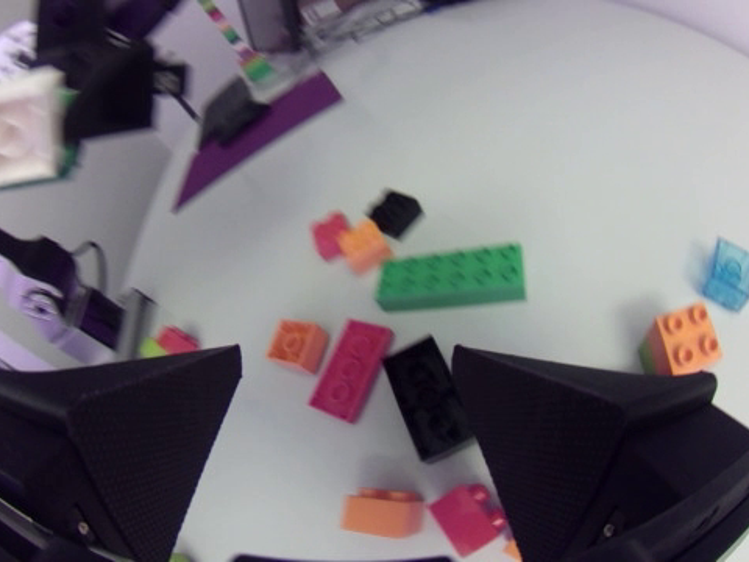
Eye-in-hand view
Q1. Tell me how wide the small black brick located at 397,211 is.
A1. about 3.5 cm

Q2. If I'm looking through this camera, how far away is the small black brick located at 397,211?
A2. about 26.9 cm

Q3. What's the z-distance of the red brick located at 351,370 from the camera?
A3. about 21.0 cm

Q4. what's the real distance the orange brick located at 298,344 to the long green brick located at 451,277
A4. about 10.9 cm

Q5. How far away does the orange brick located at 298,344 sit from the point where this was shot?
A5. about 23.4 cm

